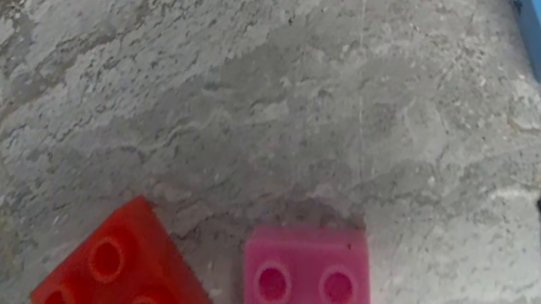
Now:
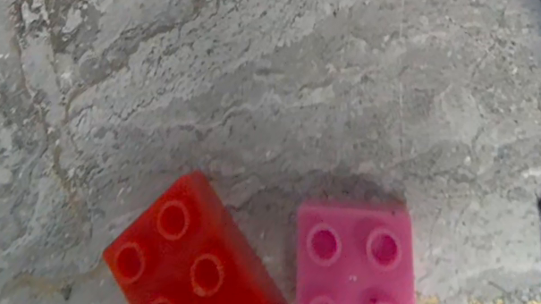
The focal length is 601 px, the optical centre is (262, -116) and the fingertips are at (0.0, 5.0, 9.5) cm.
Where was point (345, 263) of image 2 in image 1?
out of view
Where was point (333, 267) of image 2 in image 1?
out of view
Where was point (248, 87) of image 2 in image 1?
[195, 103]
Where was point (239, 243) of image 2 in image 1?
[182, 279]
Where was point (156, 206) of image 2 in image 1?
[89, 243]
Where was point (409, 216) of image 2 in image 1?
[367, 244]
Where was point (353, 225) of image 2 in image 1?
[306, 259]
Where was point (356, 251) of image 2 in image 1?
[307, 290]
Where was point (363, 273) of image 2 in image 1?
out of view
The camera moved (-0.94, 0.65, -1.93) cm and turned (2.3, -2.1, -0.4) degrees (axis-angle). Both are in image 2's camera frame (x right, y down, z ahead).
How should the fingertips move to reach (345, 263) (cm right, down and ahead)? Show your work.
Same point in image 1: out of view, so can't triangulate
Estimated depth ~ 16.4 cm
Right of the camera ~ 2.3 cm
Down from the camera ~ 9.7 cm
Offset = (right, down, depth) - fingertips = (2.3, 9.7, 16.4) - (0.0, 5.0, 9.5) = (2.3, 4.7, 6.9) cm
Between the fingers? no
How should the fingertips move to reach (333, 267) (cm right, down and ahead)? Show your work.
Same point in image 1: out of view, so can't triangulate
Estimated depth ~ 16.4 cm
Right of the camera ~ 1.9 cm
Down from the camera ~ 9.8 cm
Offset = (right, down, depth) - fingertips = (1.9, 9.8, 16.4) - (0.0, 5.0, 9.5) = (1.9, 4.8, 6.9) cm
Between the fingers? no
